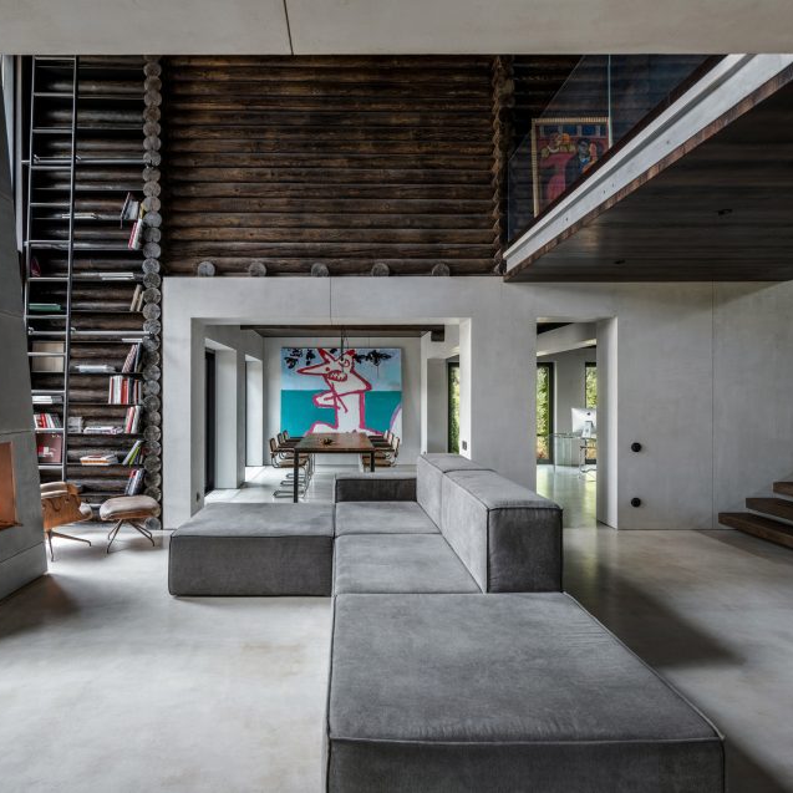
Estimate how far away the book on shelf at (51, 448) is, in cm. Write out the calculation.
Opposite edges: (49, 433), (49, 464)
Real span: about 32.3 cm
Span in the image = 464 - 433 = 31 px
Focal length: about 600 px
Distance = focal length * real span / span in the image = 600 * 32.3 / 31 = 625.2 cm
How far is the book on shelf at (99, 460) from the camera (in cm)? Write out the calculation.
Opposite edges: (80, 462), (118, 458)
Real span: about 38.8 cm
Span in the image = sqrt((118 - 80)^2 + (462 - 458)^2) = 38 px
Distance = focal length * real span / span in the image = 600 * 38.8 / 38 = 612.6 cm
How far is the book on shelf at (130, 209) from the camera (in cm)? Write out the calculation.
Opposite edges: (133, 194), (121, 226)
Real span: about 34.4 cm
Span in the image = sqrt((133 - 121)^2 + (226 - 194)^2) = 34 px
Distance = focal length * real span / span in the image = 600 * 34.4 / 34 = 607.1 cm
